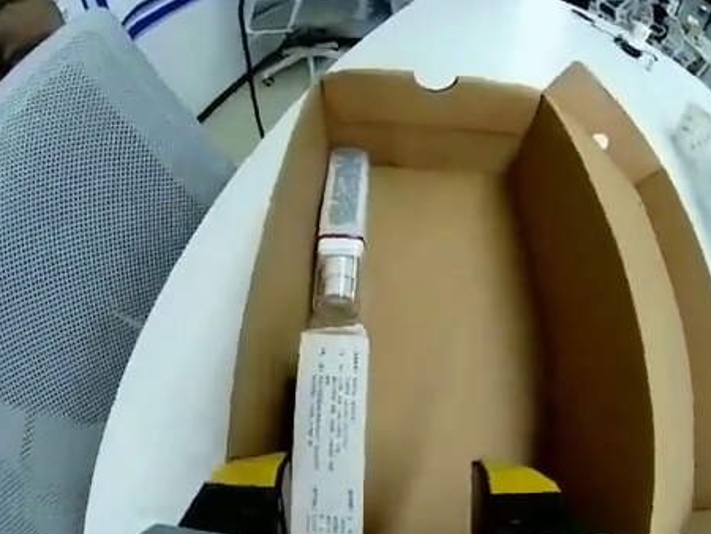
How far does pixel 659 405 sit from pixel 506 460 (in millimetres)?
96

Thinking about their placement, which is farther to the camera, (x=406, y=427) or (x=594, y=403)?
(x=406, y=427)

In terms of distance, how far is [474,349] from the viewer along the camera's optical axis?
186 millimetres

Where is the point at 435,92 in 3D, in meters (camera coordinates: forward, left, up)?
(0.196, -0.050, 0.118)

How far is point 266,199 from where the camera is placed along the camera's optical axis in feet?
0.84

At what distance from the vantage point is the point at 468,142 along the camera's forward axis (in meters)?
0.23

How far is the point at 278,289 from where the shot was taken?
14.7 cm

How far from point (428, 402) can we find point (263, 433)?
9.9 cm

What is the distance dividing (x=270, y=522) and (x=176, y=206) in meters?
0.26

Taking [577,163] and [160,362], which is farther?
[160,362]

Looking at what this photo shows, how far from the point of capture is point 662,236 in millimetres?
195

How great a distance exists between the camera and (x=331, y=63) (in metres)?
1.76

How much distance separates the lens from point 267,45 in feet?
5.71

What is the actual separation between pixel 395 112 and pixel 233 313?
0.17 m

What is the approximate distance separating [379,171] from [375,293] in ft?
0.34

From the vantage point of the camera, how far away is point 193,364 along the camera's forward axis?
192 millimetres

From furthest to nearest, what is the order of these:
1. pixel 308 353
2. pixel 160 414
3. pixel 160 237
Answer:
pixel 160 237, pixel 160 414, pixel 308 353

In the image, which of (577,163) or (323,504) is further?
(577,163)

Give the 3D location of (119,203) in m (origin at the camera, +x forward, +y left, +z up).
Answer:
(0.215, 0.188, 0.057)

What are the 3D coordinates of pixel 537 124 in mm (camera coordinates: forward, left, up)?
(192, -122, 103)

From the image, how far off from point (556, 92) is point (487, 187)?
0.10 m

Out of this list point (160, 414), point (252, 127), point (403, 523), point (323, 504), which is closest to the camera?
point (323, 504)

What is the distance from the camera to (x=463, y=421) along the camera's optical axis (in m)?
0.17
